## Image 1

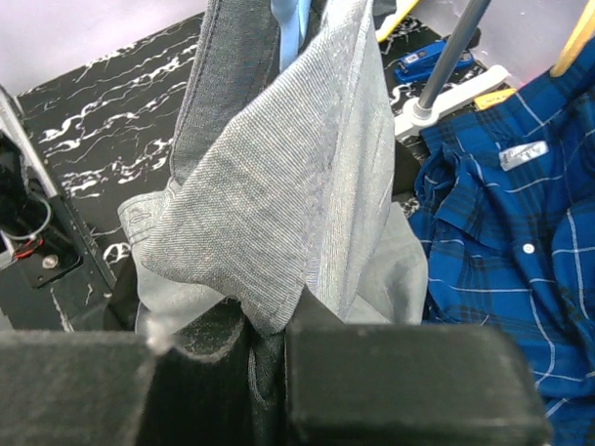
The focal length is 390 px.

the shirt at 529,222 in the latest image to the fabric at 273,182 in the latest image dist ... 479 mm
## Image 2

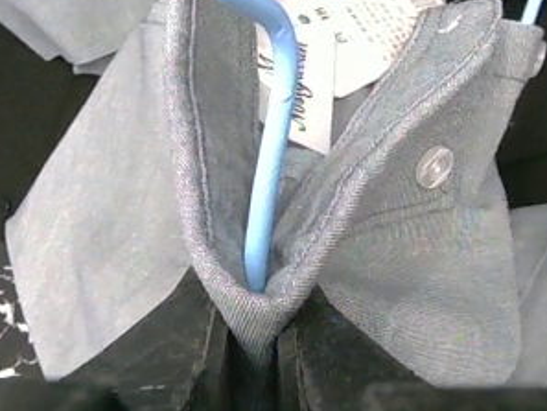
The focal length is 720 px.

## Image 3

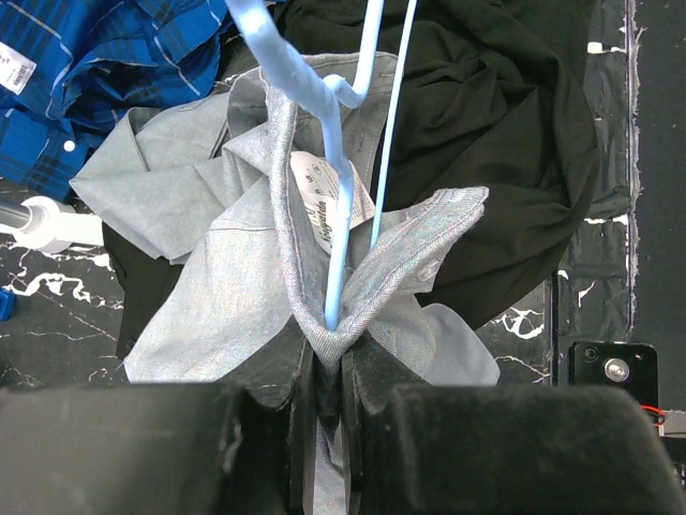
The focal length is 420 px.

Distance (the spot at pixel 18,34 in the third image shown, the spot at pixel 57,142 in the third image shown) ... 102 mm
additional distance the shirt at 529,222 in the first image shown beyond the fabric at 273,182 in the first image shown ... 382 mm
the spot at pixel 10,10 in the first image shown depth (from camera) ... 590 mm
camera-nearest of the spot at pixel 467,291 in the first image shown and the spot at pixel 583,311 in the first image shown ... The spot at pixel 583,311 in the first image shown
